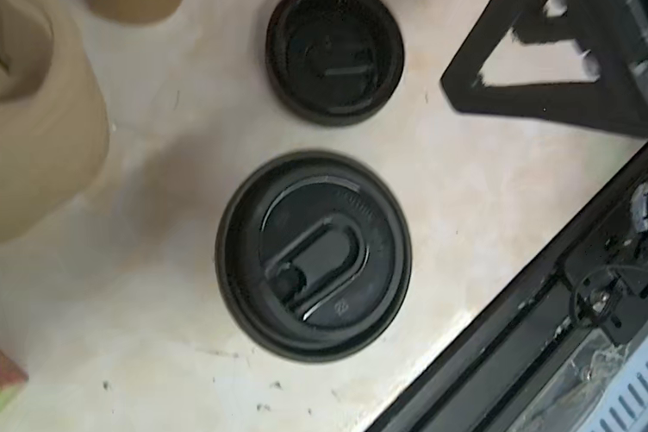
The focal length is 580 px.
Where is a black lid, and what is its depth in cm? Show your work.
Location: (312, 229)
Edge pixels: (242, 186), (385, 328)
Apparent size = sqrt((385 - 242)^2 + (328 - 186)^2) = 202 px
Real size ≈ 8.5 cm
Depth = focal length * real size / apparent size = 580 * 8.5 / 202 = 24.4 cm
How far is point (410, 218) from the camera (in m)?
0.40
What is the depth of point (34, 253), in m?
0.33
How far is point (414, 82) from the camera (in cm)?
42.1
